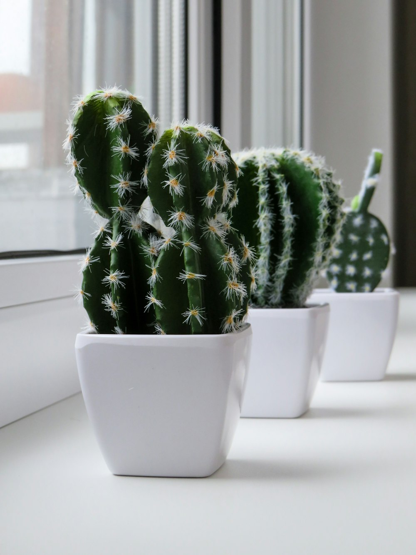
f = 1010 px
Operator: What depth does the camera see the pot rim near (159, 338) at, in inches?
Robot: ~17.7 in
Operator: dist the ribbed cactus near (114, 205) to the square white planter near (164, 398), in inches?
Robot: ~3.7 in
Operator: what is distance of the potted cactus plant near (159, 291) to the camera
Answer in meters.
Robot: ~0.459 m
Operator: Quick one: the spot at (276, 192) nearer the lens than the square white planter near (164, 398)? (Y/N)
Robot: N
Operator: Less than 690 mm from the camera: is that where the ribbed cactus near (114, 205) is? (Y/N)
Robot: Y
